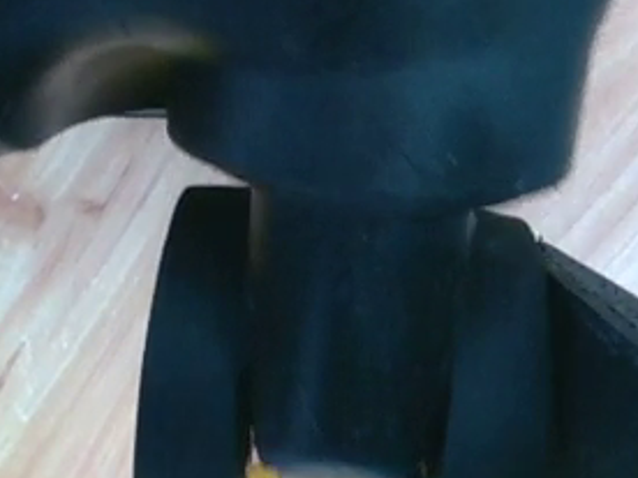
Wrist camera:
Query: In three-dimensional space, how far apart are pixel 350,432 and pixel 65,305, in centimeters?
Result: Just about 24.4 centimeters.
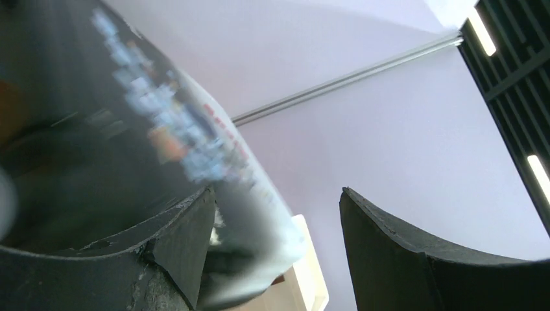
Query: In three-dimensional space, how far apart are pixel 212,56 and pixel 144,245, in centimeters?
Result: Just about 63.9 centimeters.
